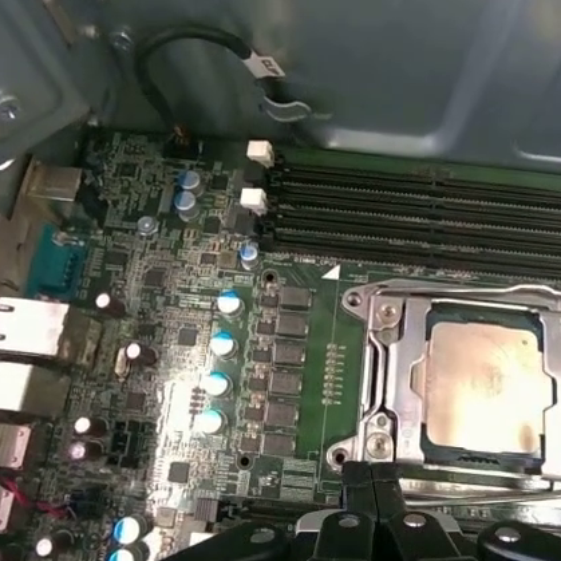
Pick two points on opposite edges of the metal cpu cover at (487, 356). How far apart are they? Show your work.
Physical size ≈ 6.7 cm
Edge pixels: (475, 475), (494, 288)
Size in the image = √((494 - 475)² + (475 - 288)²) = 188 px
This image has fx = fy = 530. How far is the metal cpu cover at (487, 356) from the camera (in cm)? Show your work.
Distance from the camera = focal length · physical size / size in the image = 530 · 6.7 / 188 = 18.9 cm
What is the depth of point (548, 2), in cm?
14.2
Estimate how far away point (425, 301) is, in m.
0.192
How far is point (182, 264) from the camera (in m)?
0.199
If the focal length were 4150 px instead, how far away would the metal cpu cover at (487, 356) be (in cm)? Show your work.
Distance from the camera = focal length · physical size / size in the image = 4150 · 6.7 / 188 = 147.9 cm
